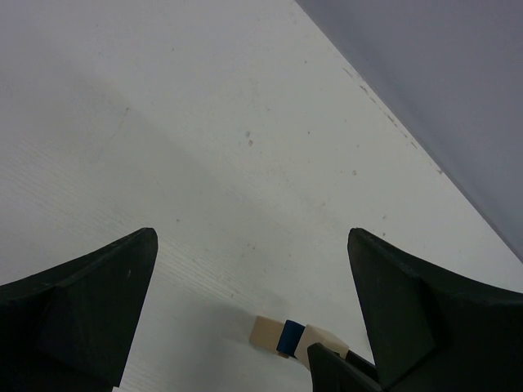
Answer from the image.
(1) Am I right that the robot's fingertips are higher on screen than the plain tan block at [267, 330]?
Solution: Yes.
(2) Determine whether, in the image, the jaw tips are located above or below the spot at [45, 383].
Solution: The jaw tips appear above the spot at [45, 383] in the image.
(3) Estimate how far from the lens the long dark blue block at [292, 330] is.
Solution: 31.6 cm from the camera.
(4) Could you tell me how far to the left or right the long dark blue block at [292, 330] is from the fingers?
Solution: About 3.4 cm right, I think.
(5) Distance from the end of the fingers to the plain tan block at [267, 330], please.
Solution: That's about 22.9 cm.
